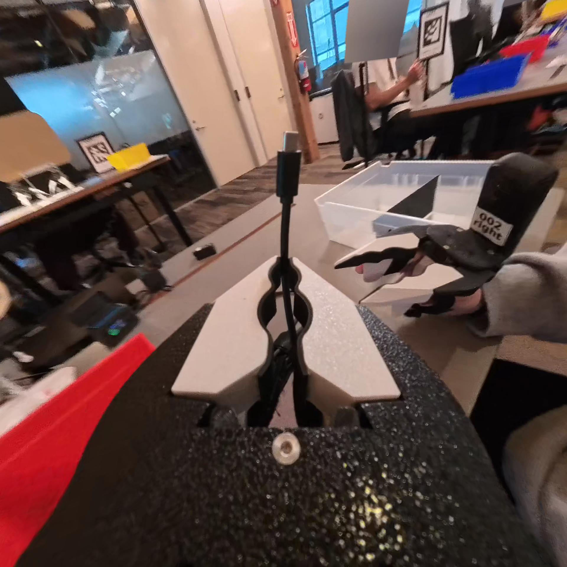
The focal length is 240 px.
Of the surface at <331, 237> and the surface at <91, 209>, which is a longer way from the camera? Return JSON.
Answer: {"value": "surface at <91, 209>"}
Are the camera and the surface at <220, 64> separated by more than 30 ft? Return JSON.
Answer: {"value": false}
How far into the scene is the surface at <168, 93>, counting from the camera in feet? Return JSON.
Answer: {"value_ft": 11.0}
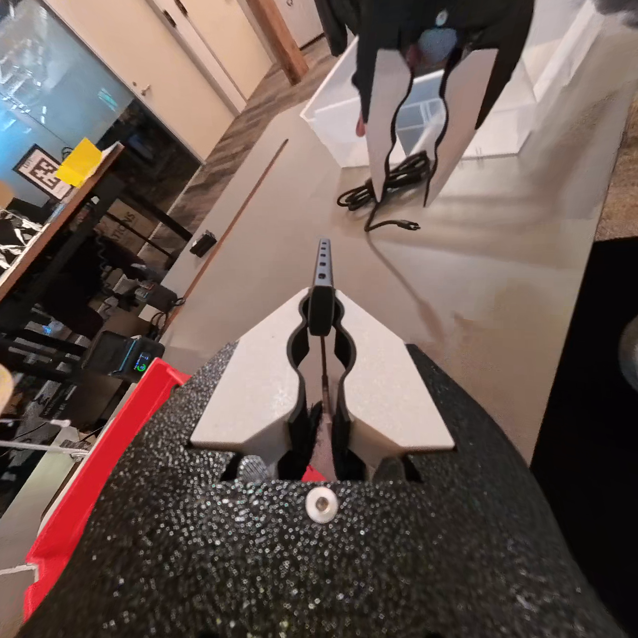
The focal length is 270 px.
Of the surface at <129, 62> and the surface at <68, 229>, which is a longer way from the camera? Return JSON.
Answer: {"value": "surface at <129, 62>"}
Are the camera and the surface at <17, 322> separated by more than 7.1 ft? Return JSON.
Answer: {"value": false}
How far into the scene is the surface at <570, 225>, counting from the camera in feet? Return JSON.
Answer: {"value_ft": 0.7}
